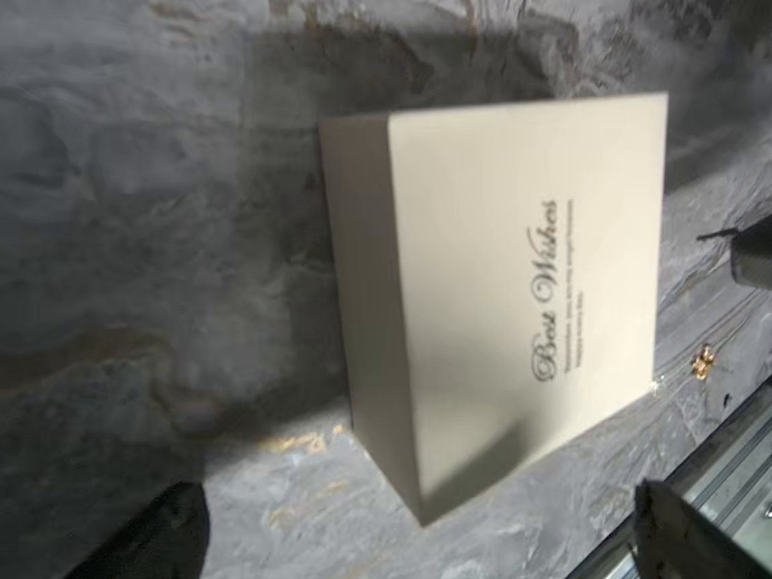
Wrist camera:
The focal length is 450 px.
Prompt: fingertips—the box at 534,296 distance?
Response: Close to 1.9in.

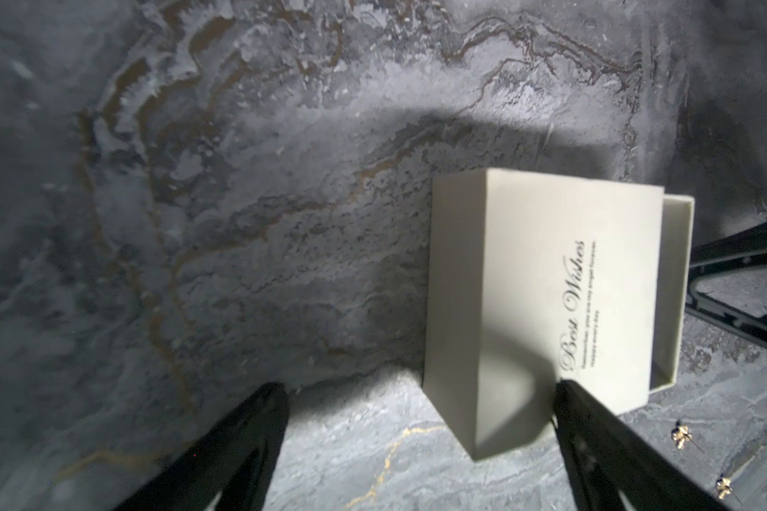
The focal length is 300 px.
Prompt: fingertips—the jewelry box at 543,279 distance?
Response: Close to 2.1in.

